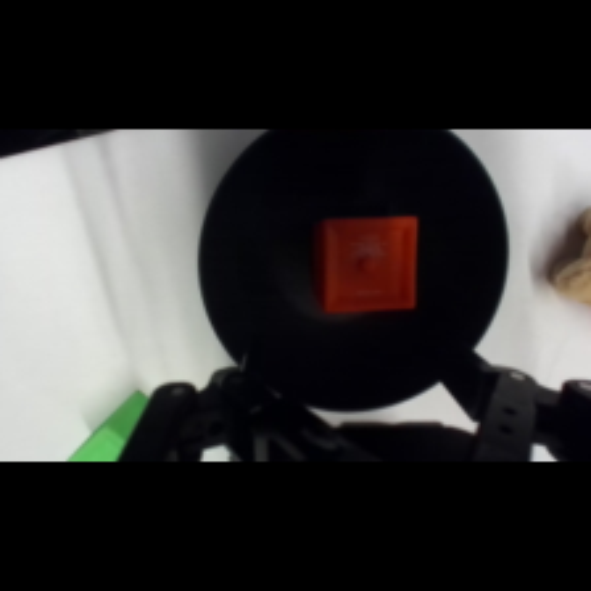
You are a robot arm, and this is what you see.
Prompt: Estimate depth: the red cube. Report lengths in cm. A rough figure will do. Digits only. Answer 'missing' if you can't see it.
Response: 19

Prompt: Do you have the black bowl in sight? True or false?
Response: true

